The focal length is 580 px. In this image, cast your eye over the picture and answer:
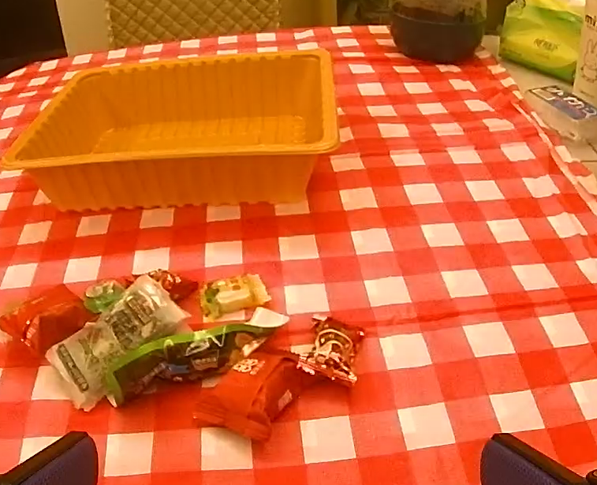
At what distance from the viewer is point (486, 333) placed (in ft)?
1.19

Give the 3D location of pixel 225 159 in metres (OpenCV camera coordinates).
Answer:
(-0.054, -0.063, 0.439)

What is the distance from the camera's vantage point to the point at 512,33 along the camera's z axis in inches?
28.52

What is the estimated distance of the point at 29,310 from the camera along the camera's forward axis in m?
0.35

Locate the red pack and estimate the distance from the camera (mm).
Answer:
(248,393), 307 mm

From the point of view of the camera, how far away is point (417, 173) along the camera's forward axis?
51.3 cm

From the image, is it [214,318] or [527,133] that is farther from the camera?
[527,133]

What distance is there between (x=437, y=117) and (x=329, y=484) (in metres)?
0.42

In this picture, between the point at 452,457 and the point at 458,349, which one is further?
the point at 458,349

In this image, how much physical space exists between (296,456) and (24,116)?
1.879ft

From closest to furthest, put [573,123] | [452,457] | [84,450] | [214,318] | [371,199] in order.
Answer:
[84,450], [452,457], [214,318], [371,199], [573,123]

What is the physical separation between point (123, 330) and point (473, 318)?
222 mm

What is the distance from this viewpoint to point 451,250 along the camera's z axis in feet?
1.41

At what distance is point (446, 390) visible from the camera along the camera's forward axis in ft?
1.08

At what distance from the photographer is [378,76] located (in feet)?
2.26

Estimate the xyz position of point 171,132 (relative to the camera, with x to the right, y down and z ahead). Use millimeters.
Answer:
(-131, -116, 595)

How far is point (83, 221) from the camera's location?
479 millimetres

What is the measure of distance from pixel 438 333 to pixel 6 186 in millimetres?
432
